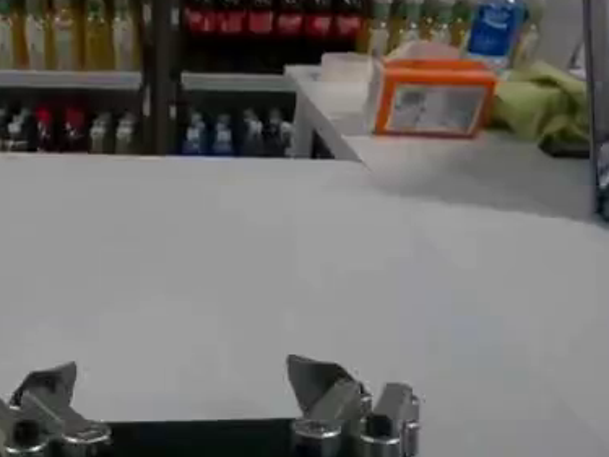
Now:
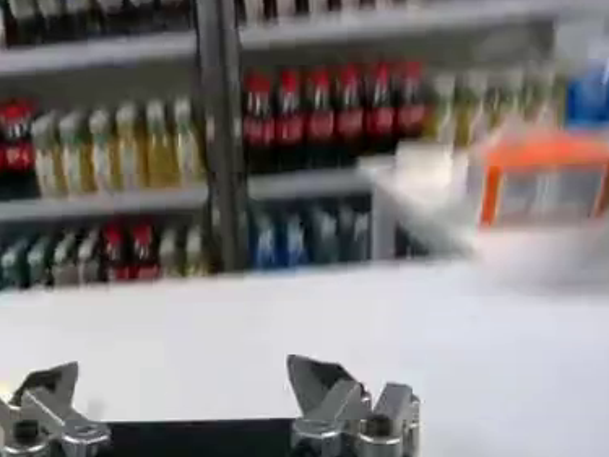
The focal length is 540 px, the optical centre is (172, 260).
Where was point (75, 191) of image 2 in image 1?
[6, 63]
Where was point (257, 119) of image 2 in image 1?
[197, 6]
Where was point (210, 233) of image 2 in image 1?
[141, 122]
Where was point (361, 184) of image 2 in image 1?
[287, 87]
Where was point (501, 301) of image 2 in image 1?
[364, 195]
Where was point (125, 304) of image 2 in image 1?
[33, 169]
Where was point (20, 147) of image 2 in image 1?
out of view
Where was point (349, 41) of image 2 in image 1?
out of view
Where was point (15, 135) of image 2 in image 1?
out of view
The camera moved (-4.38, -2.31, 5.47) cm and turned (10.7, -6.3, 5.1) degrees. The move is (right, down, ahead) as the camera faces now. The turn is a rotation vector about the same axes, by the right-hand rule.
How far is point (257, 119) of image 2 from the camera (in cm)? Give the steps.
Same point in image 1: (197, 6)
Lens distortion: small
Without the rotation = (197, 6) rotated by (-10.7, 6.3, -5.1) degrees = (236, 115)
Disparity in x = 236 - 257 = -21 px
Pixels from centre = 236 - 172 = 64 px
Depth = (focal length · move right - pixels from centre · move ahead) / disparity = (540 · (-4.38) - 64 · 5.47) / (-21) = (-2365.2 - 350.08) / (-21) = -2715.28 / (-21) = 129.3 cm
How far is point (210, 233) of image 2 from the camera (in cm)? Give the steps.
Same point in image 1: (141, 122)
Lens distortion: small
Without the rotation = (141, 122) rotated by (-10.7, 6.3, -5.1) degrees = (193, 226)
Disparity in x = 193 - 210 = -17 px
Pixels from centre = 193 - 172 = 21 px
Depth = (focal length · move right - pixels from centre · move ahead) / disparity = (540 · (-4.38) - 21 · 5.47) / (-17) = (-2365.2 - 114.87) / (-17) = -2480.07 / (-17) = 145.9 cm
